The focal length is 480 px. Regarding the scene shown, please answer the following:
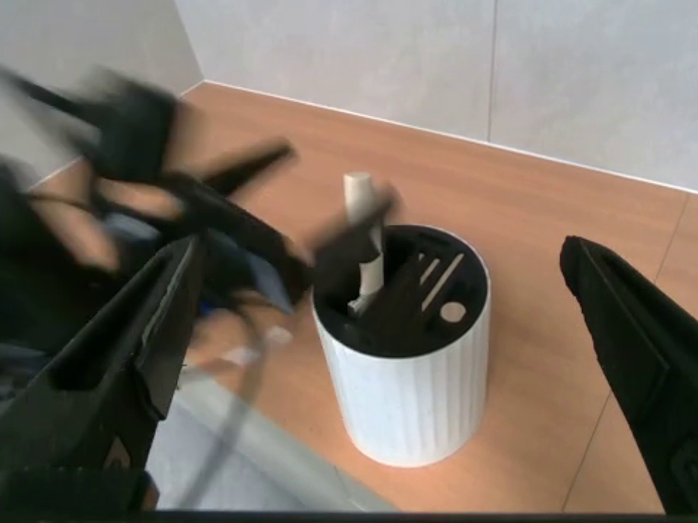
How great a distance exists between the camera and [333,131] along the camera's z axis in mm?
977

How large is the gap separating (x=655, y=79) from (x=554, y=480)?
1.732 ft

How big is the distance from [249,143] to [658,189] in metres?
0.763

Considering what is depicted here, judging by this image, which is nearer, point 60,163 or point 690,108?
point 690,108

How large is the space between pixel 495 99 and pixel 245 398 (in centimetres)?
61.0

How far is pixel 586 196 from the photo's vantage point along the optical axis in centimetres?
73.4

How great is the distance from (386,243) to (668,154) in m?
0.503

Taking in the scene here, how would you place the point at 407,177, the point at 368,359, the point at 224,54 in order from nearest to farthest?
the point at 368,359
the point at 407,177
the point at 224,54

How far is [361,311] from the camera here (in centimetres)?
41.8

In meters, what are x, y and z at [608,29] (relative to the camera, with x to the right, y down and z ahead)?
(0.343, -0.307, 0.615)

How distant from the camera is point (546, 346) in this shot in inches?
22.09

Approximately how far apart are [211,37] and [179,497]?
4.102 feet

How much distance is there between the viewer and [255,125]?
1.054m

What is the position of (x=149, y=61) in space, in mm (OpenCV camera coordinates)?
(-471, -471, 1100)

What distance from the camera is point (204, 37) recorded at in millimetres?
1134

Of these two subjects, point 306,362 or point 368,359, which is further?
point 306,362

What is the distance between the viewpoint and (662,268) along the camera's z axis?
0.615 metres

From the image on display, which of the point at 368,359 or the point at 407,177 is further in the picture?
the point at 407,177

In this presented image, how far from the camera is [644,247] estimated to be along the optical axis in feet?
2.105

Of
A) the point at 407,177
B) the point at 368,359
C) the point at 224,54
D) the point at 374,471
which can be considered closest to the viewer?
the point at 368,359

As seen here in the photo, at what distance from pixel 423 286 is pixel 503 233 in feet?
1.110

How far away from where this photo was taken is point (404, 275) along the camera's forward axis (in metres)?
0.428

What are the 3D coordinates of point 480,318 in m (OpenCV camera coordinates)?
(0.111, 0.049, 0.399)
